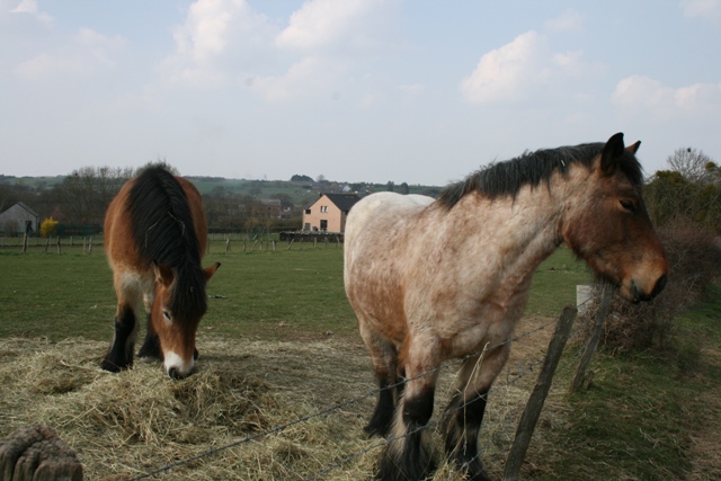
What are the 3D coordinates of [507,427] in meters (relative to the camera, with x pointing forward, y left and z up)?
(4.90, -1.33, -1.70)

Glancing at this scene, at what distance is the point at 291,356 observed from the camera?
7207 millimetres

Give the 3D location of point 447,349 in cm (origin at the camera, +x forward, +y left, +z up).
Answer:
(325, -53, -66)

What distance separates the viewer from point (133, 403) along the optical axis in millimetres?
4379

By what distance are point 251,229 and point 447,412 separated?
44.5 m

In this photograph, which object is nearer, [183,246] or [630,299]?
[630,299]

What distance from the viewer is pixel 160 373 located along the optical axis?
486 centimetres

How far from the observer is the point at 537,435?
4.77 meters

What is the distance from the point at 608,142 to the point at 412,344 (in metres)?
1.59

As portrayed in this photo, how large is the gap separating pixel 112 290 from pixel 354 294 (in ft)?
36.3

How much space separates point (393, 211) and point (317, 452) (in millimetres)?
1979

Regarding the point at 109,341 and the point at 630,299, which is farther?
the point at 109,341

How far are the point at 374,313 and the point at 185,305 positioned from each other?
5.63 ft

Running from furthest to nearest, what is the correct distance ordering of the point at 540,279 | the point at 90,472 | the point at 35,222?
the point at 35,222 → the point at 540,279 → the point at 90,472

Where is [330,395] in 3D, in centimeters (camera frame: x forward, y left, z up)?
(556, 31, -160)

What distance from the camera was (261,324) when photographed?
9625mm

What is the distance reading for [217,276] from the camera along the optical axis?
58.8ft

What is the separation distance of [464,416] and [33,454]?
273 centimetres

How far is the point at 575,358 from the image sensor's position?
761cm

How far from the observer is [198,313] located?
187 inches

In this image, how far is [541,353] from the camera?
26.2ft

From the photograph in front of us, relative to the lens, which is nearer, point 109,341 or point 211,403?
point 211,403

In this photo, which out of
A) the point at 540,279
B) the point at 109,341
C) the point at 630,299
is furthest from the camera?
the point at 540,279
